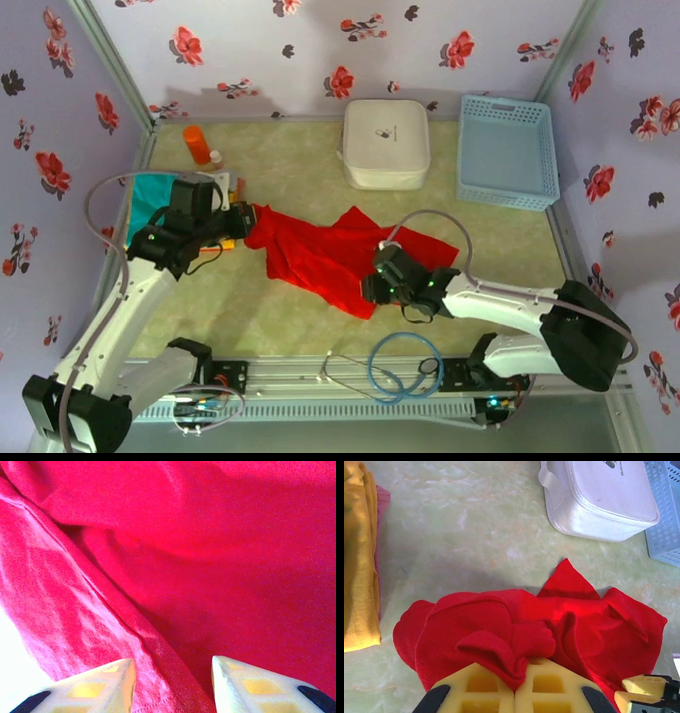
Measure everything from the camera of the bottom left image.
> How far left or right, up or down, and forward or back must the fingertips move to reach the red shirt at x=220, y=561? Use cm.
The three-part move needed to put the fingertips on the red shirt at x=220, y=561 is 2.6 cm to the right, 3.9 cm up and 3.6 cm forward.
